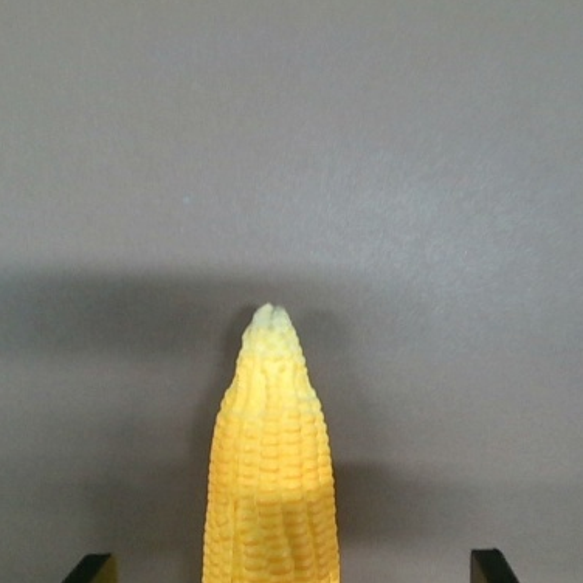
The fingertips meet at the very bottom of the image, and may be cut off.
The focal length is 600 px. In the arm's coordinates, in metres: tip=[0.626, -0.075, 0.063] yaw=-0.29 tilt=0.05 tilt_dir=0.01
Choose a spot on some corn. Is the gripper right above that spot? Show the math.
Corn: at (272, 495)
Spot straight below the gripper: (297, 520)
Gap right in the image ≈ -0.007 m
Gap up in the image ≈ 0.009 m
Image right, in the arm's axes = (cos(yaw), sin(yaw)) = (cos(-0.29), sin(-0.29)) = (0.958, -0.286)
Image up, in the arm's axes = (-sin(yaw), cos(yaw)) = (0.286, 0.958)
Move = gap right × image right + gap up × image up = -0.007 × (0.958, -0.286) + 0.009 × (0.286, 0.958) = (-0.004, 0.011) m
New position = tip + move = (0.626, -0.075) + (-0.004, 0.011) = (0.622, -0.064) m
Length of the move = √((-0.004)² + 0.011²) = 0.012 m
Lined up (within 0.02 m)? 0.012 < 0.02, so yes
